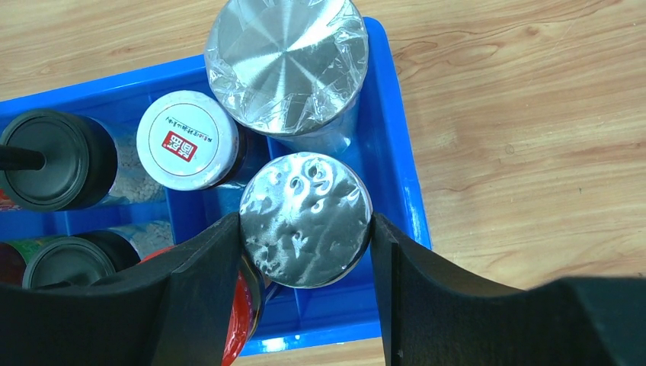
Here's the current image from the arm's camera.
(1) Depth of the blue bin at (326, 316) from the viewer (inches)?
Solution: Roughly 8.7in.
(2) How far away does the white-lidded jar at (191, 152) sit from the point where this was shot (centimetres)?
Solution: Roughly 19.7cm.
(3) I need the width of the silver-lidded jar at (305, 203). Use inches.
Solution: Roughly 2.1in.
